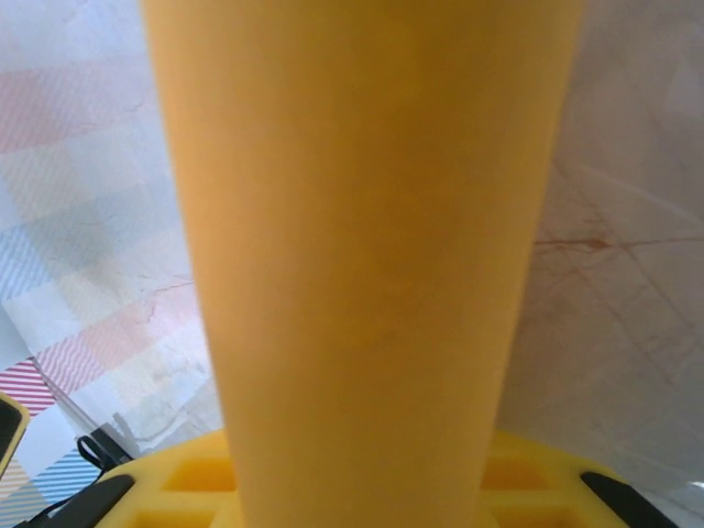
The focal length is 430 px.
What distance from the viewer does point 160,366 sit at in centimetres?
21.5

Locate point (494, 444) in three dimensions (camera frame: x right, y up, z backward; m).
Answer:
(0.024, -0.030, -0.071)

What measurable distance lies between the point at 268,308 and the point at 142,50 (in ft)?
0.312

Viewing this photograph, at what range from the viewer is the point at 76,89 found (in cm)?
13.5

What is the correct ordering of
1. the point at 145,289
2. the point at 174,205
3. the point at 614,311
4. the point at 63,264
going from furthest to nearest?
the point at 63,264 > the point at 145,289 > the point at 174,205 > the point at 614,311

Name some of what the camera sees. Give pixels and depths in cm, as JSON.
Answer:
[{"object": "paper", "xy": [363, 219], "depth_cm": 3.6}]

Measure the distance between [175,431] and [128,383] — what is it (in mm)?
50

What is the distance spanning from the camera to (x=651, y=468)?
6.9 centimetres

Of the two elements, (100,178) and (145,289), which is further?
(145,289)

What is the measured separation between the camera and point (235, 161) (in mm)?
37

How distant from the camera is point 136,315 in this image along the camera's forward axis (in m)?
0.200

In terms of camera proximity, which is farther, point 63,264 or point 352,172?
point 63,264

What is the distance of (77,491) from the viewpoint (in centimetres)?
66.0

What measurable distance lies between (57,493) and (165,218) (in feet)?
2.382

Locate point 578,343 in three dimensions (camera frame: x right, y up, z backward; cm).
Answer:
(3.6, -1.2, -6.7)

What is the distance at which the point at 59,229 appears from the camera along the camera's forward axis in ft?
0.717

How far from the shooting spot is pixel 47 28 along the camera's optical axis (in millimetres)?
129
